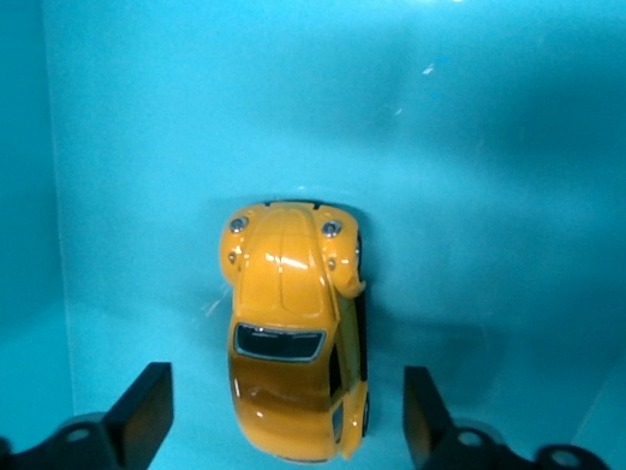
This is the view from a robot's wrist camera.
| the car max extent (inches) | 3.4 |
